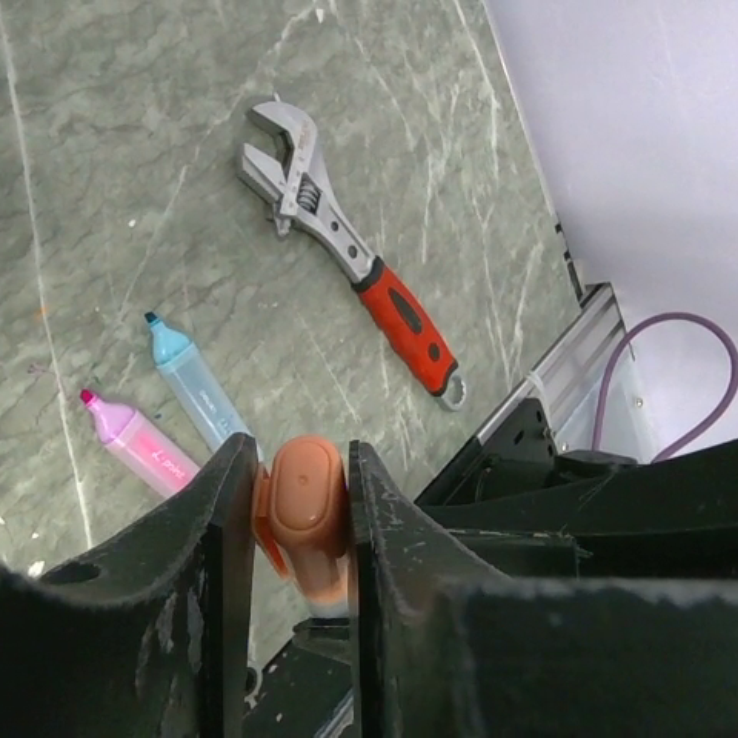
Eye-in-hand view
1. Moving the orange highlighter near column 300, row 495 and the wrench near column 288, row 183 only sideways so that one eclipses the other as seen from the camera, which does the eclipsing, the orange highlighter near column 300, row 495 or the wrench near column 288, row 183?
the orange highlighter
2. Is it correct to say that the orange highlighter near column 300, row 495 sits nearer to the camera than the wrench near column 288, row 183?
yes
